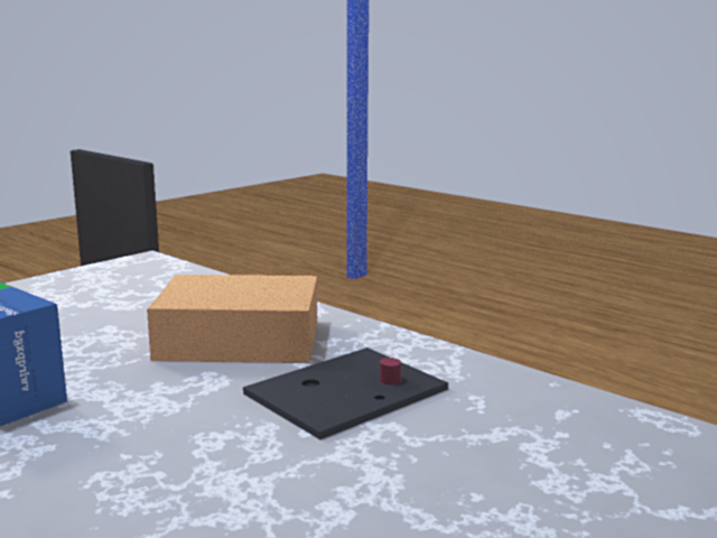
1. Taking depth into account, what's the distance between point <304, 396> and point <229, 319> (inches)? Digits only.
6.1
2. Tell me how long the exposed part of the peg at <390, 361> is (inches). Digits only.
0.9
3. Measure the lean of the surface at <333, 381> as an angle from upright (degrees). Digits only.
90
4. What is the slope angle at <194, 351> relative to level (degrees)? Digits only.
90
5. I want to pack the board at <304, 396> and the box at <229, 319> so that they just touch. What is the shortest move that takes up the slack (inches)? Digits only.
0.9
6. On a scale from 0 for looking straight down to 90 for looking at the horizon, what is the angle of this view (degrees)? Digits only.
74
